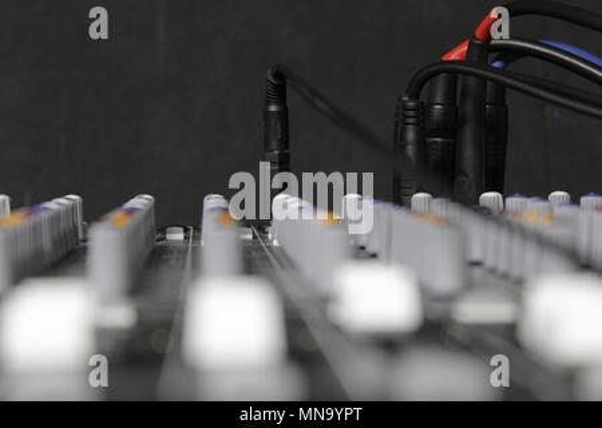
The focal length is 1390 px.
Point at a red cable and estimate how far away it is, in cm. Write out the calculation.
Location: (478, 35)
Endpoints: (444, 60), (496, 16)
Size in the image = sqrt((496 - 444)^2 + (60 - 16)^2) = 68 px
Actual size: about 3.6 cm
Depth = focal length * actual size / size in the image = 1390 * 3.6 / 68 = 73.6 cm
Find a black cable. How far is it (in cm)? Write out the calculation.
Location: (393, 154)
Endpoints: (270, 68), (575, 261)
Size in the image = sqrt((575 - 270)^2 + (261 - 68)^2) = 361 px
Actual size: about 12.4 cm
Depth = focal length * actual size / size in the image = 1390 * 12.4 / 361 = 47.7 cm
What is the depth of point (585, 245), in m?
0.466
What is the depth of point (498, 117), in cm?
77.6
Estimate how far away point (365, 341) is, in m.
0.370
